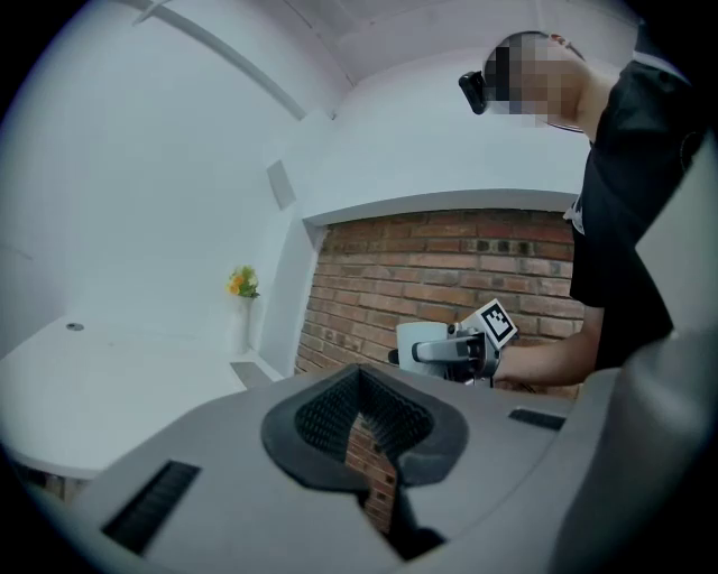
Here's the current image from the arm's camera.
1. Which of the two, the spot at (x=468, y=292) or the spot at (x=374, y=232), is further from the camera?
the spot at (x=374, y=232)
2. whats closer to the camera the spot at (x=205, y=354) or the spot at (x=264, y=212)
the spot at (x=205, y=354)
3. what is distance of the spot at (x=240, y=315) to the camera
about 22.3 inches
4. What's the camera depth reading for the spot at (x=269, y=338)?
about 26.5 inches
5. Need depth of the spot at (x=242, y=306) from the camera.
about 22.6 inches
